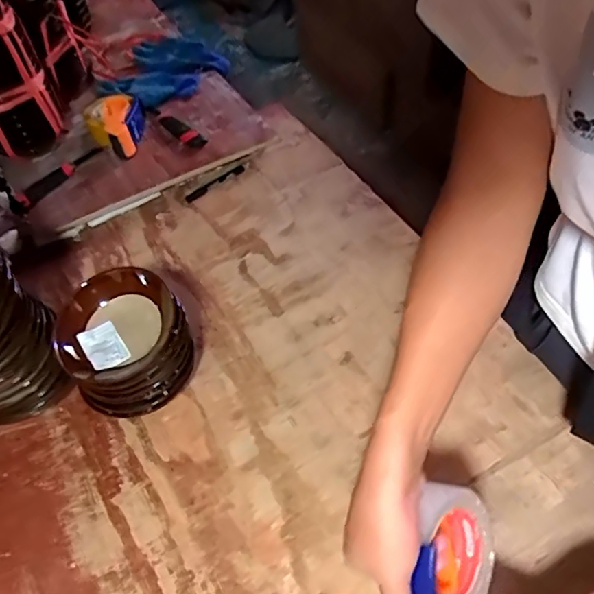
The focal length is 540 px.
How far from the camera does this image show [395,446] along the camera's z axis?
0.430 metres

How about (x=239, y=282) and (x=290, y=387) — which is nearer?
(x=290, y=387)

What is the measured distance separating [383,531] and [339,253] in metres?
0.587

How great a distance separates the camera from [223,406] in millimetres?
781

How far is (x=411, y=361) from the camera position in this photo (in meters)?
0.445

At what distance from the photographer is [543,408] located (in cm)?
75.6

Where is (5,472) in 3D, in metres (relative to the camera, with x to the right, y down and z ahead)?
(-0.402, 0.243, 0.744)

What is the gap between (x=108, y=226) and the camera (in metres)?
1.015

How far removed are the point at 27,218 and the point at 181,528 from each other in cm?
64.9

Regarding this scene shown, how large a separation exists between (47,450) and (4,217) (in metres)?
0.482

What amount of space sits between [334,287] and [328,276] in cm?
2.8

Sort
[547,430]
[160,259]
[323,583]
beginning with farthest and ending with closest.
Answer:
[160,259], [547,430], [323,583]

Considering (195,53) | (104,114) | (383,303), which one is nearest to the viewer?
(383,303)

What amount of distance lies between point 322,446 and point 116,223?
0.580 m

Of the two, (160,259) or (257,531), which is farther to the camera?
(160,259)

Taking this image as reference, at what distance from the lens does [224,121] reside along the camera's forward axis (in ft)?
3.727

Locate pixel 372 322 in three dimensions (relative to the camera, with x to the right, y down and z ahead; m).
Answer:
(0.119, 0.040, 0.848)

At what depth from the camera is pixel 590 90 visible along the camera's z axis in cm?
31.9

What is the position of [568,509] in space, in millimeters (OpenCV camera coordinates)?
(339, 266, 673)

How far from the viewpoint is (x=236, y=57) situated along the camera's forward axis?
8.856 feet

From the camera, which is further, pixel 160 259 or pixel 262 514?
pixel 160 259

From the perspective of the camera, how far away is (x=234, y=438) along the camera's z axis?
0.751 meters

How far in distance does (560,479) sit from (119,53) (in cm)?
137.2
